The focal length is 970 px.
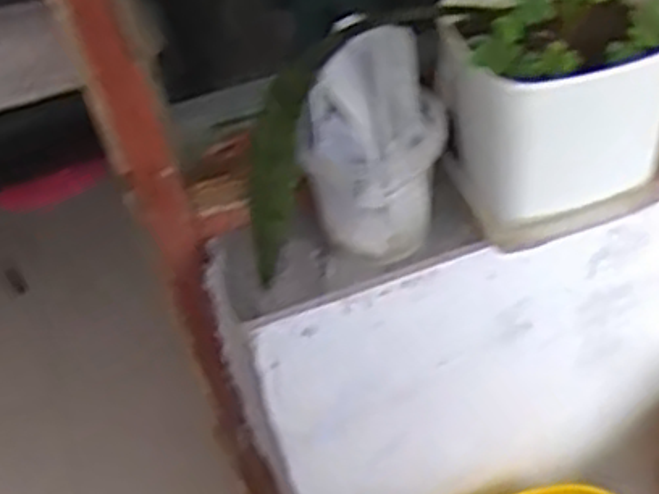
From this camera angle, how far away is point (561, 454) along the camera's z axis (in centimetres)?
107.2

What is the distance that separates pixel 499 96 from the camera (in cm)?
61.7

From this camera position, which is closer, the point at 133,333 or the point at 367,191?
the point at 367,191

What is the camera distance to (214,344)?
0.873 m

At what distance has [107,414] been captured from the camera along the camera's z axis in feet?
5.961

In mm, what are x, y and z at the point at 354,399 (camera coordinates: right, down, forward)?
(23, 133, 846)

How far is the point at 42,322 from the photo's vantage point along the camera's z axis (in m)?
1.896

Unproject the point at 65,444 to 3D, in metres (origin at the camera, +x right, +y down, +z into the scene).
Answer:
(-0.471, 0.356, 1.797)

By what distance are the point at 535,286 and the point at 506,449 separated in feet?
0.788

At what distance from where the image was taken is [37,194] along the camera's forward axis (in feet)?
6.833

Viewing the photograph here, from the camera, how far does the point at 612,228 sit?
32.46 inches

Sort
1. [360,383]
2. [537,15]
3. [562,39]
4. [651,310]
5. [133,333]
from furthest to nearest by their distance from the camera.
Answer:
[133,333] → [651,310] → [360,383] → [562,39] → [537,15]

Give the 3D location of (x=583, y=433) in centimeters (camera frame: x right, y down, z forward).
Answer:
(28.3, 20.8, 105.6)

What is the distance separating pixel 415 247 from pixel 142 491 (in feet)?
3.917

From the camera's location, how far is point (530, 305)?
85.4cm

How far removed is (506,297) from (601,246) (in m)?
0.096

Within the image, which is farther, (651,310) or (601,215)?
(651,310)

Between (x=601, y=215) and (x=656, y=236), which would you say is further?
(x=656, y=236)

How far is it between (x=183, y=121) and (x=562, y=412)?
48.6 centimetres

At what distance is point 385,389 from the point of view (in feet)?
2.811

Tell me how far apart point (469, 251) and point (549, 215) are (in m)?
0.074

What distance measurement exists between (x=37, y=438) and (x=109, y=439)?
0.400ft

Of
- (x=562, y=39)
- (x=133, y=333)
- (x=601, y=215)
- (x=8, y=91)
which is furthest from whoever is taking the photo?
(x=133, y=333)
